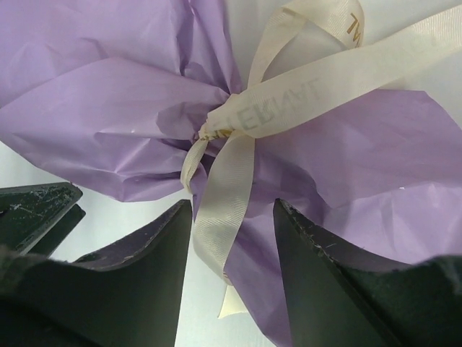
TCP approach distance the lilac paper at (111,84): 7.5 cm
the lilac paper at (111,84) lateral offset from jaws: 7.7 cm left
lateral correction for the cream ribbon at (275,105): right
